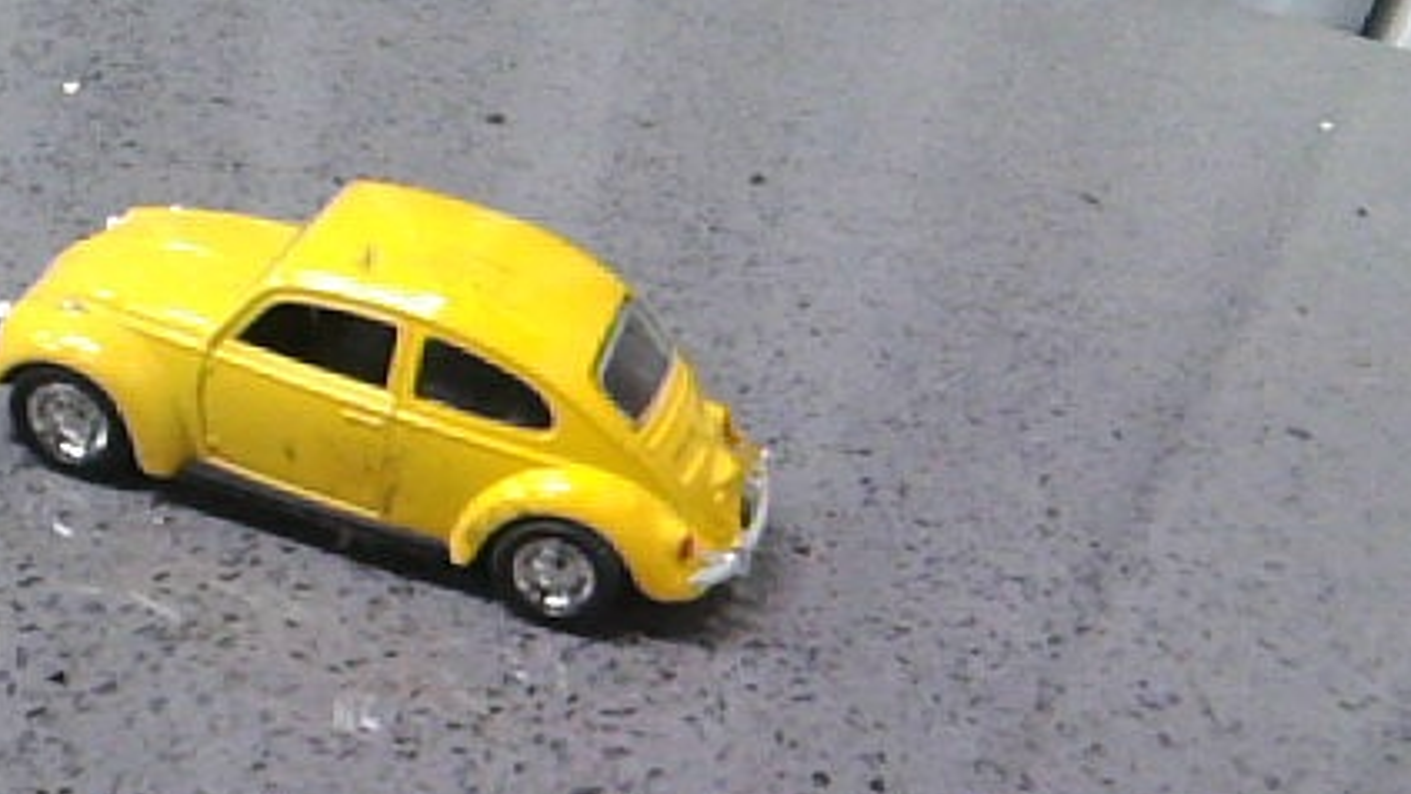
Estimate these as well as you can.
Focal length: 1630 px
Input: What is the real-world size of the yellow beetle at its longest? No need to be exact. Don't use digits.
Output: one hundred three millimetres
Input: How wide does the hand have to open to take the yellow beetle? No need to be exact. Don't use digits.
Output: forty-six millimetres
